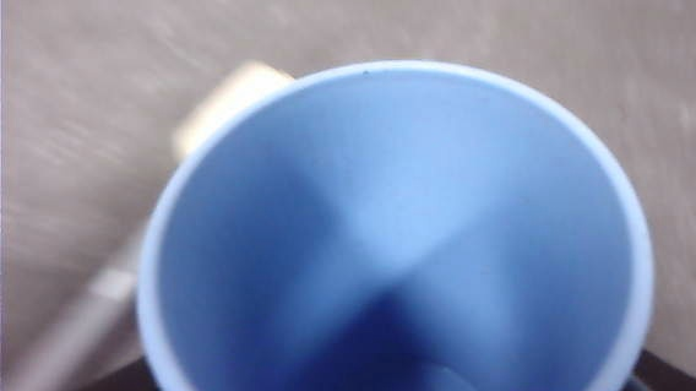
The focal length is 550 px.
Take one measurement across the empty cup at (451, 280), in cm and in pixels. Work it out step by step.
Actual span ≈ 7.0 cm
Opposite edges: (140, 280), (652, 280)
Span in pixels = 652 - 140 = 512 px
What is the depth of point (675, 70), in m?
0.386
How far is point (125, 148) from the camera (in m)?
0.370
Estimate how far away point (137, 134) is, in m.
0.380
